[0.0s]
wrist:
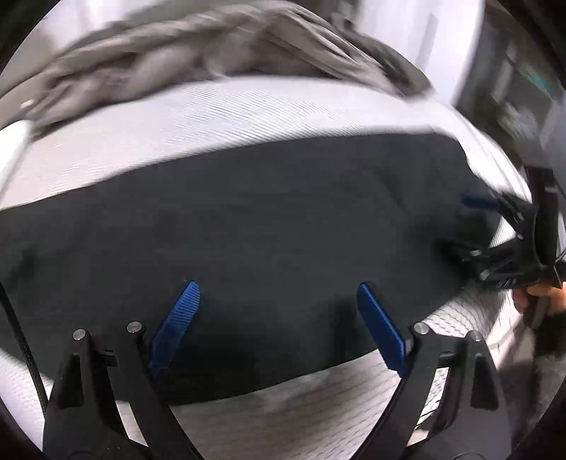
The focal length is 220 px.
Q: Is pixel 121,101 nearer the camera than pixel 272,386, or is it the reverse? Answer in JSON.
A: {"estimate": "pixel 272,386"}
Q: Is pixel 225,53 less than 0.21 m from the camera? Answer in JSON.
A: {"estimate": false}
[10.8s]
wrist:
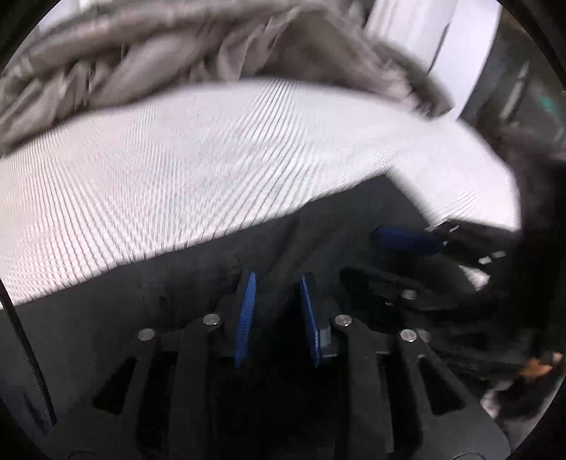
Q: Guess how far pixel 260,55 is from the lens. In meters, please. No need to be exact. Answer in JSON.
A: {"estimate_m": 0.39}
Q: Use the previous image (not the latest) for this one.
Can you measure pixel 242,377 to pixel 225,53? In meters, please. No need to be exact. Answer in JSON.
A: {"estimate_m": 0.66}
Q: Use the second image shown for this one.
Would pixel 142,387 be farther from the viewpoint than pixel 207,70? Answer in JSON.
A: {"estimate": false}
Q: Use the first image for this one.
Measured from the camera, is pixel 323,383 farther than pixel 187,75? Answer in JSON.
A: {"estimate": false}
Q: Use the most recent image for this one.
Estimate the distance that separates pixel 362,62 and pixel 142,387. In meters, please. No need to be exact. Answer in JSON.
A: {"estimate_m": 0.63}
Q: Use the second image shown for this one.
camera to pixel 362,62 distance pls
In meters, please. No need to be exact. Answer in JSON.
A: {"estimate_m": 0.40}
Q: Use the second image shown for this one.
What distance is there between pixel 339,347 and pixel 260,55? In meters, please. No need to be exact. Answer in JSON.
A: {"estimate_m": 0.55}
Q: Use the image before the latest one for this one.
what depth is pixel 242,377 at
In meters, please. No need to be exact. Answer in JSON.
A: {"estimate_m": 0.11}
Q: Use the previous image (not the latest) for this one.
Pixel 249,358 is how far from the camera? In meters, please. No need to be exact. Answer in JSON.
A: {"estimate_m": 0.12}
